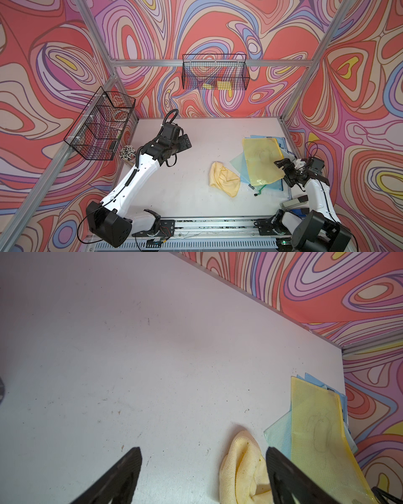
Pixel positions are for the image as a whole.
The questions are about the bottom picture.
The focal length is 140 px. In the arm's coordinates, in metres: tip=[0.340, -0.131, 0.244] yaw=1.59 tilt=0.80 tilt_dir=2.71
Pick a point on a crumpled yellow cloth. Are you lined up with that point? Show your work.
Crumpled yellow cloth: at (241, 465)
Going straight down, the gripper lands at: (158, 426)
Gap right in the picture: about 0.178 m
Gap up in the picture: about -0.081 m
Picture right, in the arm's axes = (cos(yaw), sin(yaw)) = (cos(1.59), sin(1.59)) = (-0.019, 1.000)
Picture up, in the arm's axes = (-sin(yaw), cos(yaw)) = (-1.000, -0.019)
Move = gap right * picture right + gap up * picture up = 0.178 * (-0.019, 1.000) + (-0.081) * (-1.000, -0.019) = (0.078, 0.180) m
New position = tip + move = (0.340, -0.131) + (0.078, 0.180) = (0.418, 0.049) m
Length of the move = sqrt(0.078^2 + 0.180^2) = 0.196 m
Lined up (within 0.02 m)? 0.196 >= 0.02, so no
